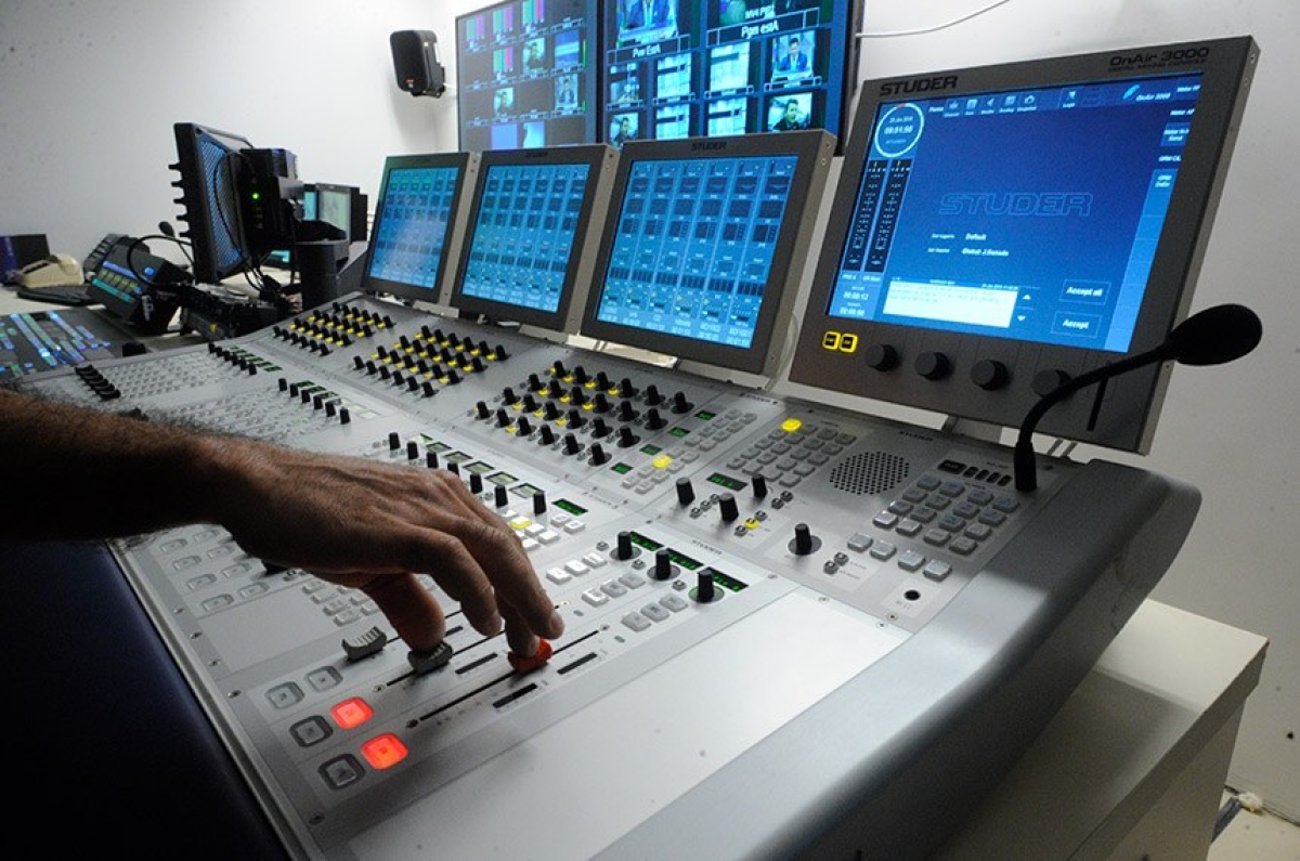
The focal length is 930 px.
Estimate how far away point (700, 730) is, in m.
0.56
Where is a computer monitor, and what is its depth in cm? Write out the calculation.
Location: (1025, 232)
Opposite edges: (810, 383), (1255, 60)
Size in pixels = sqrt((1255 - 810)^2 + (383 - 60)^2) = 550 px
Actual size: about 47.4 cm
Depth = focal length * actual size / size in pixels = 930 * 47.4 / 550 = 80.1 cm
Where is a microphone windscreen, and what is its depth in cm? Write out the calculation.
Location: (1216, 335)
Opposite edges: (1172, 347), (1261, 324)
Size in pixels = sqrt((1261 - 1172)^2 + (347 - 324)^2) = 92 px
Actual size: about 6.5 cm
Depth = focal length * actual size / size in pixels = 930 * 6.5 / 92 = 65.7 cm
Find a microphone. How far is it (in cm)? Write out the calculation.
Location: (1179, 347)
Opposite edges: (1015, 445), (1252, 312)
Size in pixels = sqrt((1252 - 1015)^2 + (445 - 312)^2) = 272 px
Actual size: about 19.5 cm
Depth = focal length * actual size / size in pixels = 930 * 19.5 / 272 = 66.7 cm
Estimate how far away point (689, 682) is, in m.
0.60
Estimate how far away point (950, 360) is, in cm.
83.0
